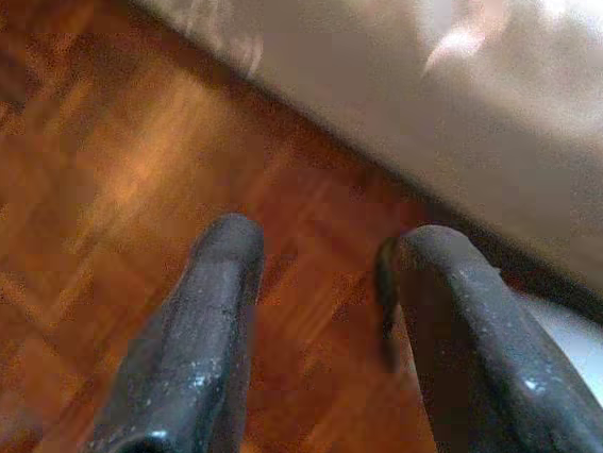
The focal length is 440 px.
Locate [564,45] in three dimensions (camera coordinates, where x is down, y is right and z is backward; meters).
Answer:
(-0.105, 0.152, -0.245)

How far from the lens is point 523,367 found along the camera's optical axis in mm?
57

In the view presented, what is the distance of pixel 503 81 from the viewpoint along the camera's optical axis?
0.260 m

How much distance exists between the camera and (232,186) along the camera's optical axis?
0.690 meters

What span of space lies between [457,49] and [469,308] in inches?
9.55

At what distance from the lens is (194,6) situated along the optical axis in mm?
369

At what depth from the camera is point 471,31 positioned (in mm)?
257

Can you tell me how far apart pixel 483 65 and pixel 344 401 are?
55.4 centimetres

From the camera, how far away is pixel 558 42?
0.245m

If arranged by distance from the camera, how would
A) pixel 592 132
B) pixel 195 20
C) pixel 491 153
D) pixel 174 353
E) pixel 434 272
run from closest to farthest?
pixel 174 353 → pixel 434 272 → pixel 592 132 → pixel 491 153 → pixel 195 20

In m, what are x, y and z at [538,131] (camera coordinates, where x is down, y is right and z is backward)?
(-0.059, 0.147, -0.264)

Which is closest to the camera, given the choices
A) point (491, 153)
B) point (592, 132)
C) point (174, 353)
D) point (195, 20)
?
point (174, 353)

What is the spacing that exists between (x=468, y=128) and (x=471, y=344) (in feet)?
0.847

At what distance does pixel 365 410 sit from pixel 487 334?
2.187ft

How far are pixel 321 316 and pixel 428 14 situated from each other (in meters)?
0.496

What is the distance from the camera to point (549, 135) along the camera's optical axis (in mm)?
262

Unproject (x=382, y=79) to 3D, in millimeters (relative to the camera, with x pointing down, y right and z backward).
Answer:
(-104, 56, -299)

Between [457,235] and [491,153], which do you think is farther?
[491,153]

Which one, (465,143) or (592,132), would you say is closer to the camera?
(592,132)

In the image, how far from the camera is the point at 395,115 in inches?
12.89

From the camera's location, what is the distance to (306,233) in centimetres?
67.5

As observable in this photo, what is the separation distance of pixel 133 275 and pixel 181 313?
0.700 meters

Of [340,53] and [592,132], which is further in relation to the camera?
[340,53]
